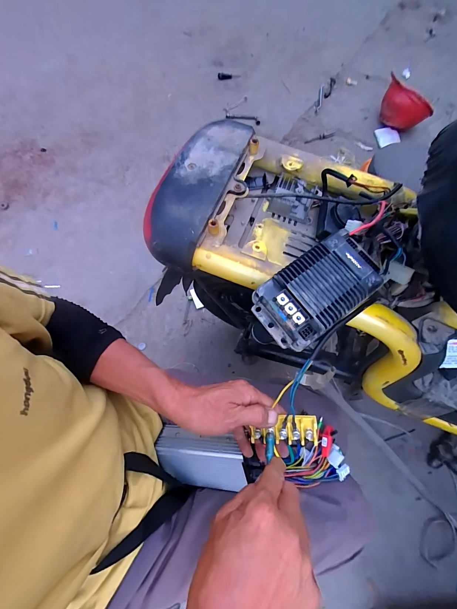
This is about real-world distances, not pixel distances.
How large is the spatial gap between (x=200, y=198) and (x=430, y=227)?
272 mm

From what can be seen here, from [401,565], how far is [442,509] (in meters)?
0.18

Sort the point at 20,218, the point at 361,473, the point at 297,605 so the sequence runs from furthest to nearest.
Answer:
the point at 20,218 > the point at 361,473 > the point at 297,605

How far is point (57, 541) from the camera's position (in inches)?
9.07

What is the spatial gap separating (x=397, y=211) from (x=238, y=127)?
28.5 centimetres

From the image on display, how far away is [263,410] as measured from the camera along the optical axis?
325mm

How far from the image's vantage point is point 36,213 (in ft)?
3.31

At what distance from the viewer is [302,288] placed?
313 millimetres

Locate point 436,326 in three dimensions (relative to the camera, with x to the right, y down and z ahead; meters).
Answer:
(0.287, 0.030, 0.371)

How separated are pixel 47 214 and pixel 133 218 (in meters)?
0.31

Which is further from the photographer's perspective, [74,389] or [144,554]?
[144,554]

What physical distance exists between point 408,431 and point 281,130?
142.6cm

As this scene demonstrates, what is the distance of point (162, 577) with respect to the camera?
37.2 centimetres

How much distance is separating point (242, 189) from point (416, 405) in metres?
0.54

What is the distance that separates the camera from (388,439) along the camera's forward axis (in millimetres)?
795

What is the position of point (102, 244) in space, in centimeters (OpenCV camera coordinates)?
(-46.6, -22.2, 99.5)

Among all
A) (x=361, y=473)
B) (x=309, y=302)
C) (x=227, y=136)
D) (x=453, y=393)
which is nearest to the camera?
(x=309, y=302)

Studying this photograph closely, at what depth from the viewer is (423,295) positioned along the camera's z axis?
36.8 cm

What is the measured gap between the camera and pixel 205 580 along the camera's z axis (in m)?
0.20

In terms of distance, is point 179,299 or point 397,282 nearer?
point 397,282

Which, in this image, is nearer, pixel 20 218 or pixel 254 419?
pixel 254 419

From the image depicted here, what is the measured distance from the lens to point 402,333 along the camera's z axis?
0.36m

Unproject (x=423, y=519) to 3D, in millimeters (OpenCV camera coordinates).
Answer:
(511, 562, 704)
